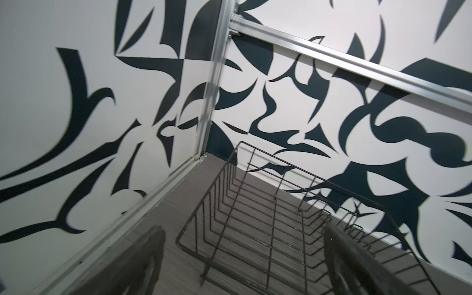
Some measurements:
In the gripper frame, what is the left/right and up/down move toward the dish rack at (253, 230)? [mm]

The gripper should go 31 mm right and 271 mm down.

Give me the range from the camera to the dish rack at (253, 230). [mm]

Roughly 398 mm.

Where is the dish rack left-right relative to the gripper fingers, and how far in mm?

That's 31 mm right.

